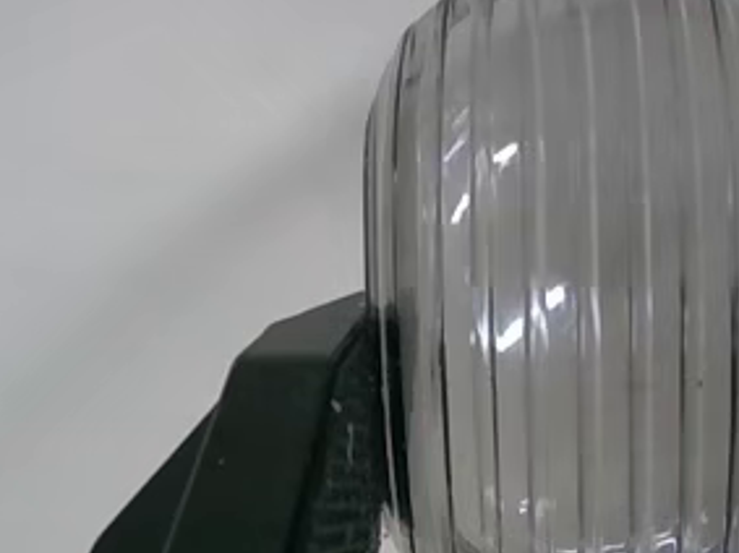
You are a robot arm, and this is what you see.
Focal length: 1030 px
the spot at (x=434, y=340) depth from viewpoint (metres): 0.086
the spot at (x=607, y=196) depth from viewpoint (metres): 0.081
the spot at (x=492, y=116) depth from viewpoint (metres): 0.085
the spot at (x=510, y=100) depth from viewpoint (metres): 0.085
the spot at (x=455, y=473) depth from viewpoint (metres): 0.086
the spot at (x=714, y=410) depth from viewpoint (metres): 0.080
